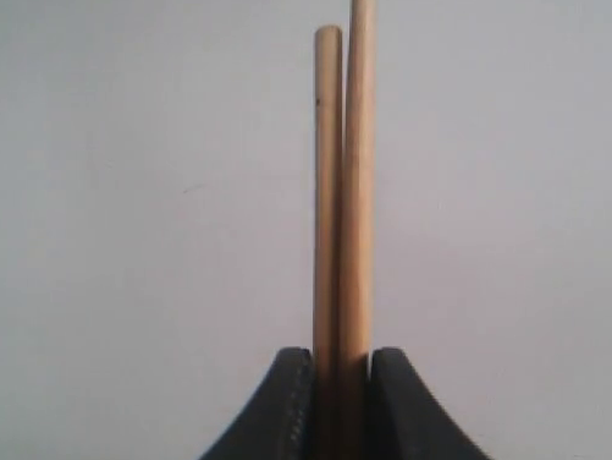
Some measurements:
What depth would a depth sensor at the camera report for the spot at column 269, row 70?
36.2 centimetres

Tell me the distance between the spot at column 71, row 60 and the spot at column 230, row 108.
12.2 centimetres

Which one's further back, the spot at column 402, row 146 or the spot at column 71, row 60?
The spot at column 71, row 60

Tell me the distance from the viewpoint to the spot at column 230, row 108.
37.3 centimetres

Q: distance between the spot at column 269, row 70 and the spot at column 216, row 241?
11.0 centimetres

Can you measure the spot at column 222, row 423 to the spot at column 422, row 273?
16.3 centimetres

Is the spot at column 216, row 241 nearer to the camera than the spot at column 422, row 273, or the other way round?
The spot at column 422, row 273

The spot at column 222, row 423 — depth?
38.8 centimetres

